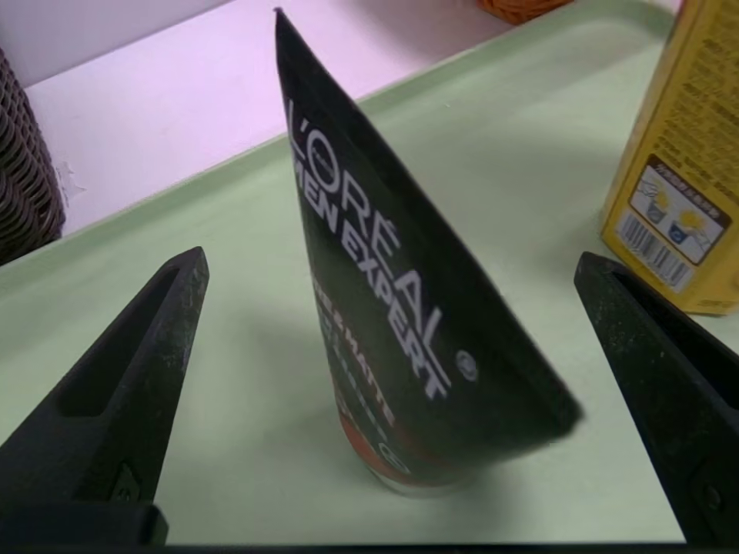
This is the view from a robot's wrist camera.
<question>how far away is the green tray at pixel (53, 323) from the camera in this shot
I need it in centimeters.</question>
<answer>21.4 centimetres.</answer>
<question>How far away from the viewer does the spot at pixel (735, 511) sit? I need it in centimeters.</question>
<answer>7.3 centimetres.</answer>
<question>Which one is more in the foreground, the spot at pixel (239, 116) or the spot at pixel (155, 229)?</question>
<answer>The spot at pixel (155, 229).</answer>
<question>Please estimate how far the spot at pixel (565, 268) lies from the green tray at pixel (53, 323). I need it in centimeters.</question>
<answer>21.9 centimetres.</answer>
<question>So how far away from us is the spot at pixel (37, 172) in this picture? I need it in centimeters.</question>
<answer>21.8 centimetres.</answer>
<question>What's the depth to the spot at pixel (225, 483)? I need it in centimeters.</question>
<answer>16.9 centimetres.</answer>
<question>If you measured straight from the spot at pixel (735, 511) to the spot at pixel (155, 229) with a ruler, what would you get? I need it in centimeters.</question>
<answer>23.2 centimetres.</answer>
